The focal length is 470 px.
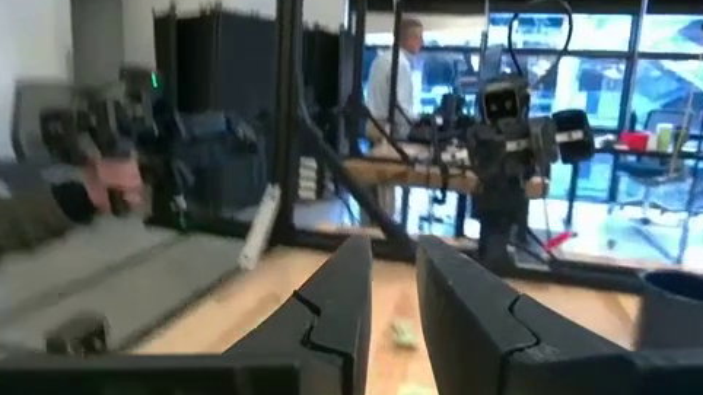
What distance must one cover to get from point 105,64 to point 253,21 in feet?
7.327

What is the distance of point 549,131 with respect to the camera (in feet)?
1.824

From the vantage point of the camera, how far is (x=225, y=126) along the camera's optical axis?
934mm

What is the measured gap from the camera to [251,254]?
0.754m

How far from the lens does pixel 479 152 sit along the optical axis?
1.845ft

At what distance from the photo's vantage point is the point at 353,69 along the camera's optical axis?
2.713m

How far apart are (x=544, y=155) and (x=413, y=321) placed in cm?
25.3

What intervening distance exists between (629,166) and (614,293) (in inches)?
145.39

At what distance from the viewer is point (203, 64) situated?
2.202 m

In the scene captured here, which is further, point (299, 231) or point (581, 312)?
point (299, 231)

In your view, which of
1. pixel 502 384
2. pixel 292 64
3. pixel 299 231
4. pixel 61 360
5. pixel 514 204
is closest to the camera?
pixel 61 360

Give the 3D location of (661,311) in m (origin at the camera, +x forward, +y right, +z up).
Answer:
(0.483, 0.318, -0.117)

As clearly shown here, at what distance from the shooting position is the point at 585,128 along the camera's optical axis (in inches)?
21.91

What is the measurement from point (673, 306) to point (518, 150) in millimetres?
226

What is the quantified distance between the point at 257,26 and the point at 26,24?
219.0 cm

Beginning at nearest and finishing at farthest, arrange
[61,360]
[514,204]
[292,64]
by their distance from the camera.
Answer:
[61,360]
[514,204]
[292,64]

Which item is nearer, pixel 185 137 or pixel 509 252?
pixel 509 252

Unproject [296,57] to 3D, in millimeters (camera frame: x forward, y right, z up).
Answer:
(801, -93, 238)

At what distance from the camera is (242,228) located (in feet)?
2.941

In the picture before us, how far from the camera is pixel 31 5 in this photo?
11.097ft

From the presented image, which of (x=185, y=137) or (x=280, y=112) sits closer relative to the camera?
(x=280, y=112)

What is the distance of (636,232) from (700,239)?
491mm

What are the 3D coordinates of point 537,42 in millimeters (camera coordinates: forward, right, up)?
(3973, 1589, 1322)
